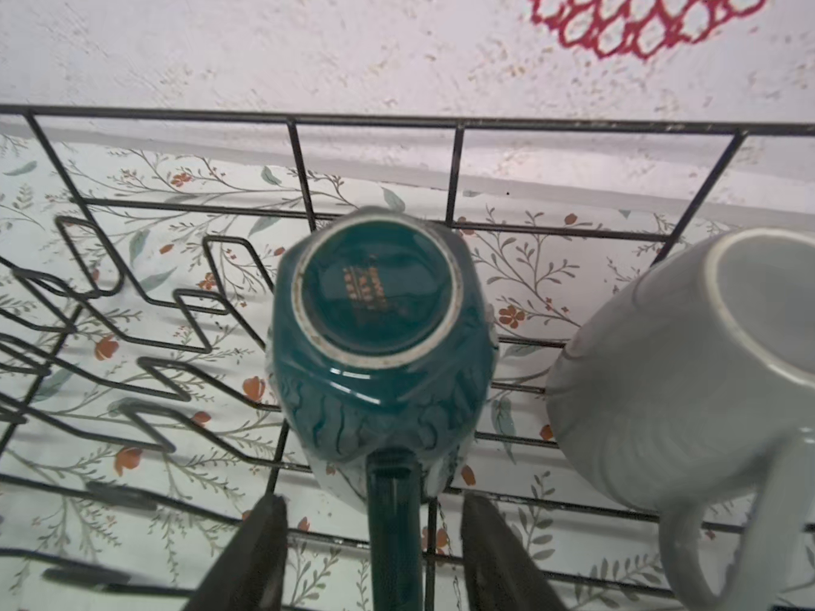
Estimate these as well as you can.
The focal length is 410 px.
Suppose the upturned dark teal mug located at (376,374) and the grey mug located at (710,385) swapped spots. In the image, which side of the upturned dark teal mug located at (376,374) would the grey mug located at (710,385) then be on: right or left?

left

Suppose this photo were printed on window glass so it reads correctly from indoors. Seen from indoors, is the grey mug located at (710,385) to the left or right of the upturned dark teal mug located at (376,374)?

right

